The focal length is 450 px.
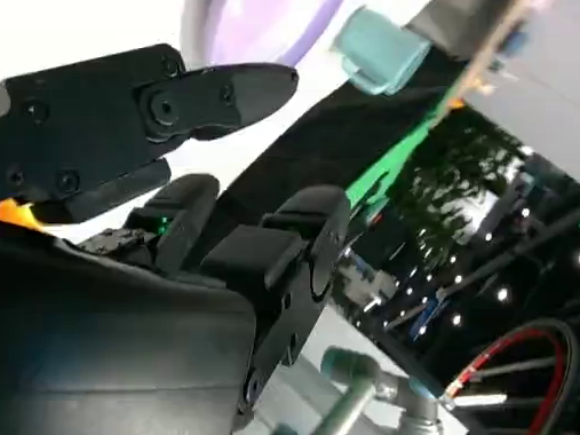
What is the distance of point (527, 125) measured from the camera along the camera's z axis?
7.738 ft

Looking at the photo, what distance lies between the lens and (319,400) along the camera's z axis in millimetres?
1637

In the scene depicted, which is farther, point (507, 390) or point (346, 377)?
point (507, 390)

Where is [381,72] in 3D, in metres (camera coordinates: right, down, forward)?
(0.113, -0.180, 0.557)

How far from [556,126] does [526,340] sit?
3489 mm

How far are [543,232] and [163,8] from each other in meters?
5.425

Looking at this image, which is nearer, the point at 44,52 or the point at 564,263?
the point at 44,52

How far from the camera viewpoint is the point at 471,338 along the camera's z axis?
5.450 m

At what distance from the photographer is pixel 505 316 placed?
5257 mm

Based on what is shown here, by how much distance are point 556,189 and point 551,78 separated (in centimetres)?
303.4

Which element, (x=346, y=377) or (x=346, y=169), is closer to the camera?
(x=346, y=169)

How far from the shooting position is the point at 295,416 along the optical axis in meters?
1.657

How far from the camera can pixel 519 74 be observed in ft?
7.201

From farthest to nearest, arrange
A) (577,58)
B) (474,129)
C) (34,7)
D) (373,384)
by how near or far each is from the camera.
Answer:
(474,129)
(577,58)
(373,384)
(34,7)

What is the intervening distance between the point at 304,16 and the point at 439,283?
562.0cm

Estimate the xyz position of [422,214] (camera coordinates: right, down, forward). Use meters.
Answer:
(1.196, -0.029, 4.142)

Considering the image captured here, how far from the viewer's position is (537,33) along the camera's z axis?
2028 millimetres

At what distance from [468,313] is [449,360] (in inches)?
24.78

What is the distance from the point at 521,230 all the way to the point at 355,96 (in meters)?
4.661

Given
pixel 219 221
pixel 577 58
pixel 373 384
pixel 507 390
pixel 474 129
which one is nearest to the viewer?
pixel 219 221

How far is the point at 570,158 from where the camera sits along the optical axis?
7.737 feet

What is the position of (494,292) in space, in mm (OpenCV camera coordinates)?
(2350, 861, 5317)

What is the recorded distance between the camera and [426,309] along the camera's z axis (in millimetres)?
5746
